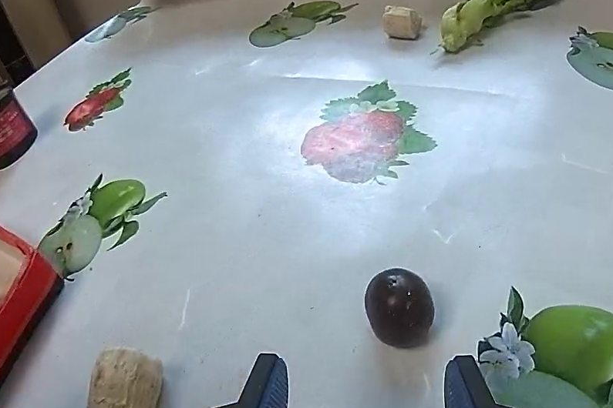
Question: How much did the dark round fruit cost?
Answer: I can't tell its price.

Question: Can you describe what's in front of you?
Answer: I see a shiny white tablecloth printed with strawberries and green apples, with a dark round fruit, two pale beige chunks, something green at the far side, and parts of red and dark objects at the left edge.

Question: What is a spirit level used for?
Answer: It is used to check whether a surface is perfectly horizontal or vertical.

Question: What's the distance from my viewpoint to the dark round plum seen at 400,306, in centimeters? Number only.
Answer: 16.3

Question: width of the dark round plum seen at 400,306, in centimeters? Number only.
Answer: 2.4

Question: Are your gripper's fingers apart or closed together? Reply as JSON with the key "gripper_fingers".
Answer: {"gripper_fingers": "apart"}

